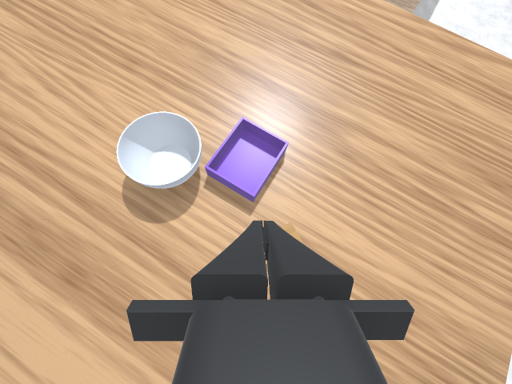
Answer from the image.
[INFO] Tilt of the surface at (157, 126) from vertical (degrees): 20
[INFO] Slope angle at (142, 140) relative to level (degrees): 64
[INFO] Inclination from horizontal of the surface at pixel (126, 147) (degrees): 78
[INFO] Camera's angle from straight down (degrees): 18
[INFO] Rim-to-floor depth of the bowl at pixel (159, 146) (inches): 2
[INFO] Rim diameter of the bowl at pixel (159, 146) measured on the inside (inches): 4
